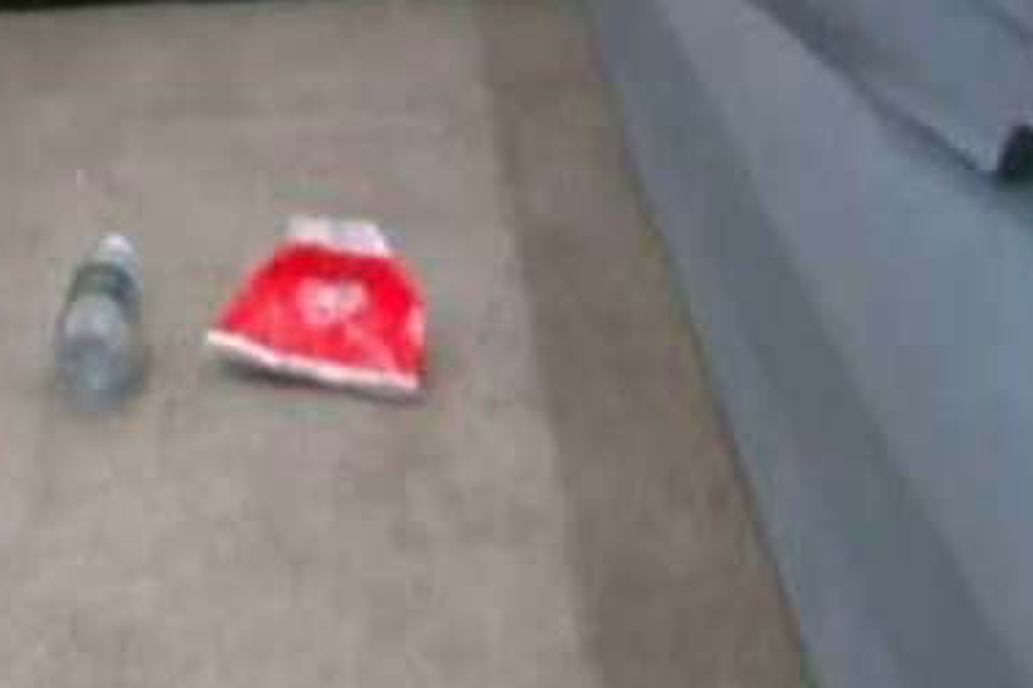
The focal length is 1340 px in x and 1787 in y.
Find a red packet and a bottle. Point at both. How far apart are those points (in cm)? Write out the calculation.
Red packet: at (327, 313), depth ≈ 101.7 cm
Bottle: at (100, 322), depth ≈ 99.2 cm
Gap in the image plane ≈ 16.7 cm
Depth gap = 101.7 - 99.2 = 2.5 cm
Straight-line distance = sqrt(gap in the image plane^2 + depth gap^2) = sqrt(16.7^2 + 2.5^2) = 16.9 cm
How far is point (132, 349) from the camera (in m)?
1.018
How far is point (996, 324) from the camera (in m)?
0.449
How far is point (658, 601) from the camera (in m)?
0.822
